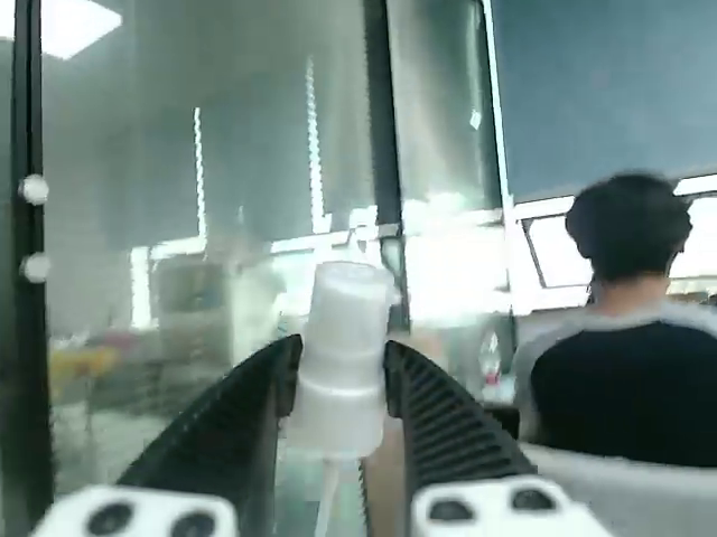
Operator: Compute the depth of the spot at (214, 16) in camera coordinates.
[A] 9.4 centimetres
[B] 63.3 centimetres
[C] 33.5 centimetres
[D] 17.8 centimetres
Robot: B
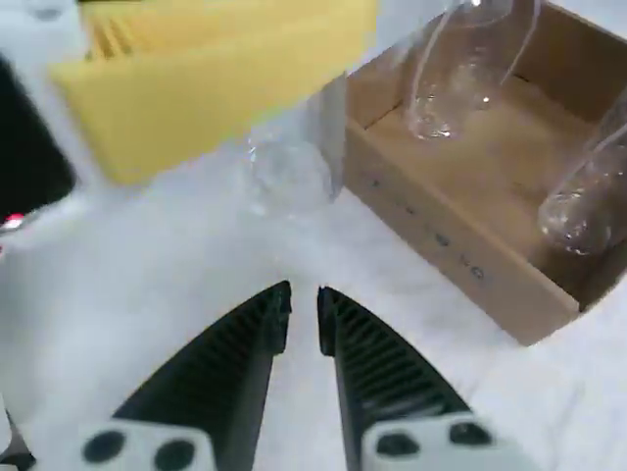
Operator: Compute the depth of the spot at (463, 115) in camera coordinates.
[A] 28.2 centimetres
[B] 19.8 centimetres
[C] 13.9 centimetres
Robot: A
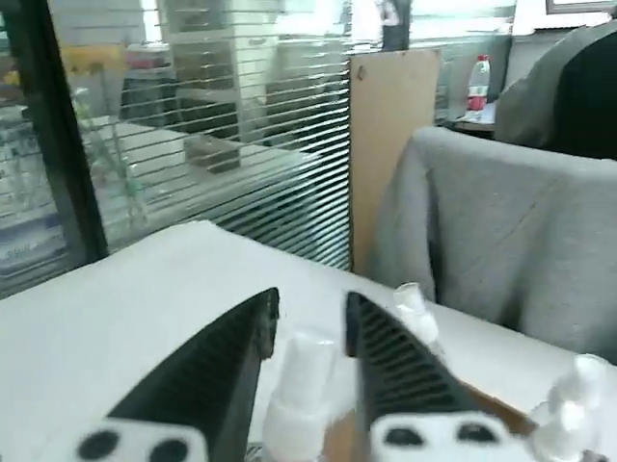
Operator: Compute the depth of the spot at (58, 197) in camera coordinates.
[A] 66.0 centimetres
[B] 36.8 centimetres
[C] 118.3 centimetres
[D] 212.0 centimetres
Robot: A
